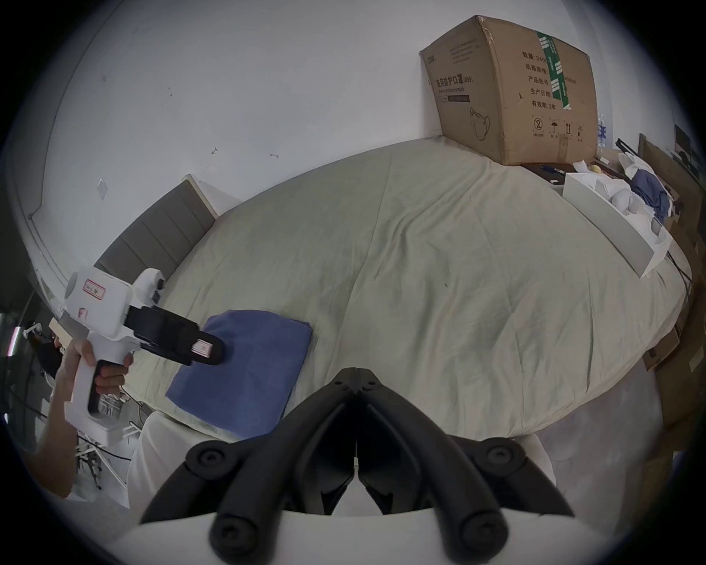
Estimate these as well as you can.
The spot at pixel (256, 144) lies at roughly 93 cm from the camera.
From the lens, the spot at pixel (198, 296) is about 49 cm away.
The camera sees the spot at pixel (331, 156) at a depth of 101 cm.
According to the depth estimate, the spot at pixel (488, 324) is 21 cm from the camera.
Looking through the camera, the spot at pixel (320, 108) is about 81 cm away.
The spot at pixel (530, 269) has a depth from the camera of 23 cm.
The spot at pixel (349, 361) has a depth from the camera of 24 cm.
